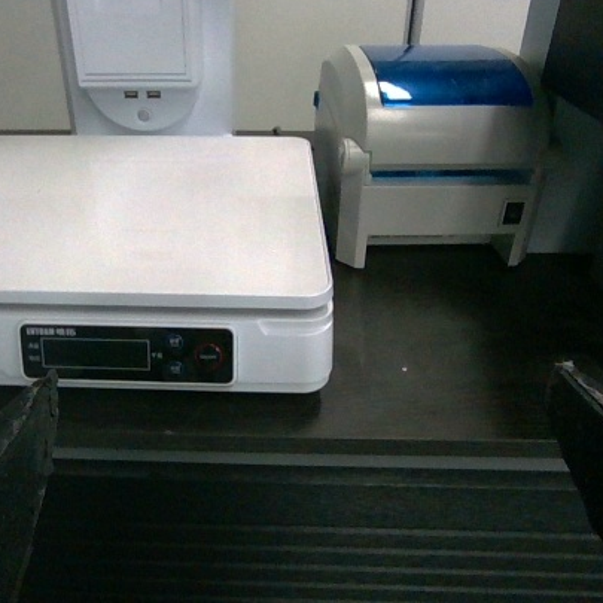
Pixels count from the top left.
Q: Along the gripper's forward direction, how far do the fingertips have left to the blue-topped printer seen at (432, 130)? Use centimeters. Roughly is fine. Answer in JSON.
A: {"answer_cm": 40}
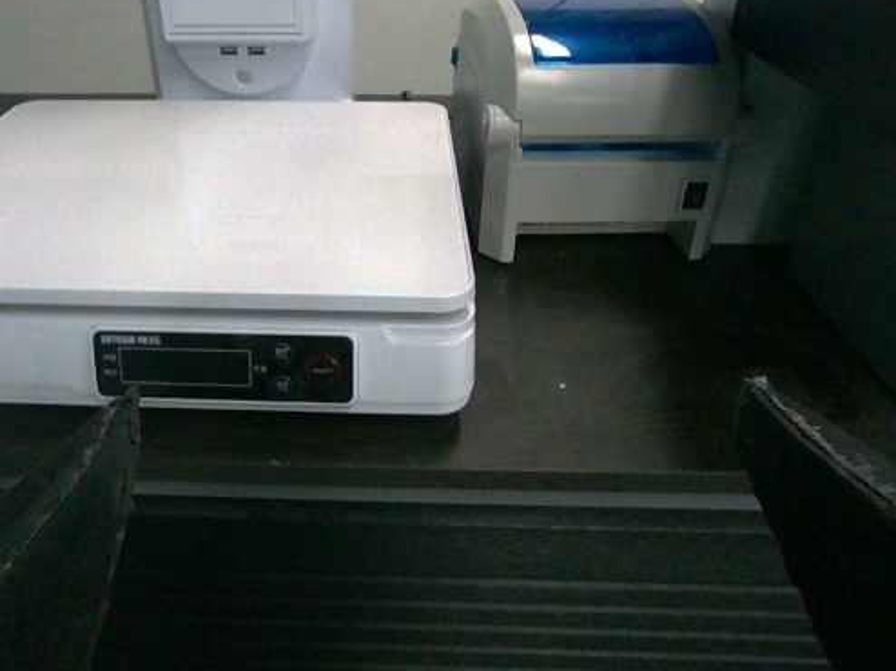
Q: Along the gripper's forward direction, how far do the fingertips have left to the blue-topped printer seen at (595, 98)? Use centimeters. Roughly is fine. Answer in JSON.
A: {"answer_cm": 39}
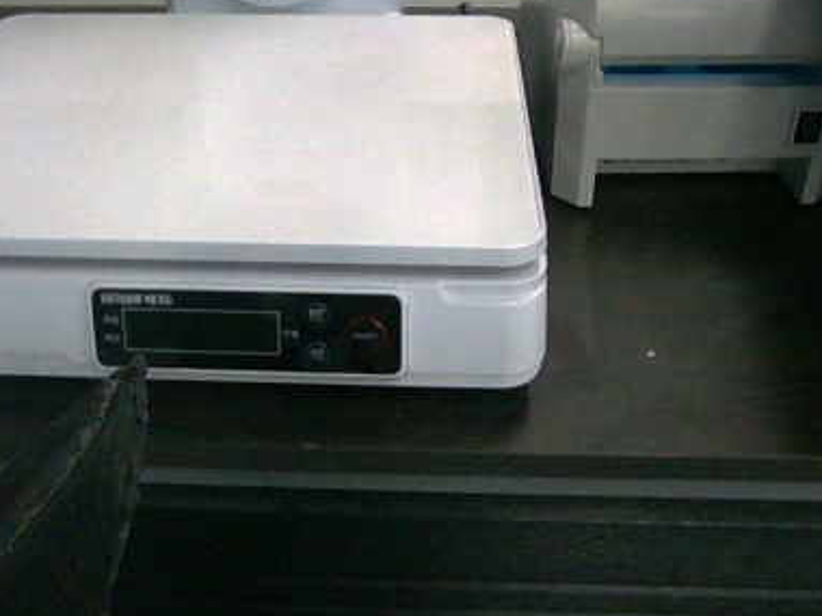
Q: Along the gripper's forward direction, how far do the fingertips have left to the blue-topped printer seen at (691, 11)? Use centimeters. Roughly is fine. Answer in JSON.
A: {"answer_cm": 40}
